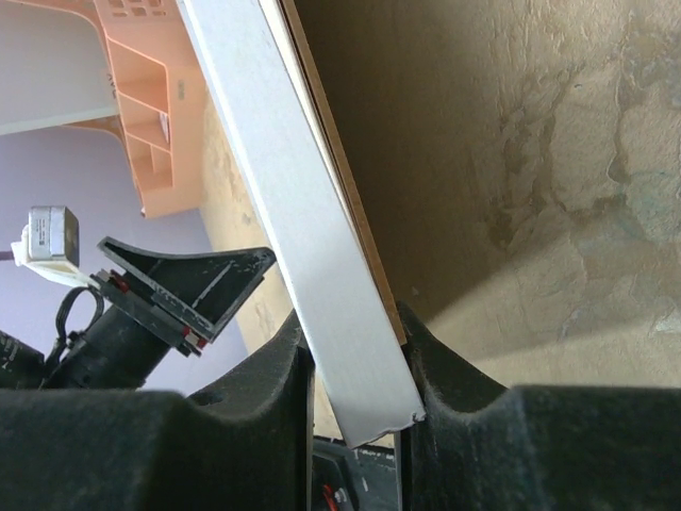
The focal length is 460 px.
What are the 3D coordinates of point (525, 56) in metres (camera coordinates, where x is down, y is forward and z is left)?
(-0.065, 0.149, -0.061)

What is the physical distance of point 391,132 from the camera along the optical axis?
230 millimetres

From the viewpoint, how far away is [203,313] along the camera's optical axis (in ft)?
1.11

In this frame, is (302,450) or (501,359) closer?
(302,450)

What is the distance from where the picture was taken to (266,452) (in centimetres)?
6.0

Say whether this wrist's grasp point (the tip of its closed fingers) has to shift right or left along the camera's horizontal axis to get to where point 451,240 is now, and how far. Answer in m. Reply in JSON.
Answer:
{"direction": "right", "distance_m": 0.045}

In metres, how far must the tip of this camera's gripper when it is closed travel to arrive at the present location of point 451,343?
0.10

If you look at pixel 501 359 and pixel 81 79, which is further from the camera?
pixel 81 79

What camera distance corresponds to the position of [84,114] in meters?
0.62

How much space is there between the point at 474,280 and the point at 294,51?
0.14 meters

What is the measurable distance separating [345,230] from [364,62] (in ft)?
0.56

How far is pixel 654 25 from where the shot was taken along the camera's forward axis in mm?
113

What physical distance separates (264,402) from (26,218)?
33.44 inches

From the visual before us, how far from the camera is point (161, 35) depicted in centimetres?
52.0

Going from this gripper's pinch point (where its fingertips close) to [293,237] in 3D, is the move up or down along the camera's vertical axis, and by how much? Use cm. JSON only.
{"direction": "up", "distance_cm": 2.1}

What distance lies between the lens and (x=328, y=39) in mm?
259

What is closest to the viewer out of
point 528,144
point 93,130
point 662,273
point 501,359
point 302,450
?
point 302,450

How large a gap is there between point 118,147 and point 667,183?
2.892 ft

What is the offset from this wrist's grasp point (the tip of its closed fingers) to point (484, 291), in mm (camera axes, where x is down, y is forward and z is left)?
(-2, 50, -57)

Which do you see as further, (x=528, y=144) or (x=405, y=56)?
(x=405, y=56)

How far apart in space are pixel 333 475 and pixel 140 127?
20.03 inches

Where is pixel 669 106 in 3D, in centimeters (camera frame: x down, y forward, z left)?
(-3.9, 11.5, -8.5)

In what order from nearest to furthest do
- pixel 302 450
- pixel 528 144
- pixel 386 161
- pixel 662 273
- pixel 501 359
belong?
pixel 302 450, pixel 662 273, pixel 528 144, pixel 501 359, pixel 386 161

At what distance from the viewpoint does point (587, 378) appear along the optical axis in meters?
0.16

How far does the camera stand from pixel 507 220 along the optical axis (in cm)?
17.7

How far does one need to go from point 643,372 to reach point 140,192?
0.69 meters

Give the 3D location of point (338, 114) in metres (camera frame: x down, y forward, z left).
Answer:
(-0.082, 0.271, 0.001)
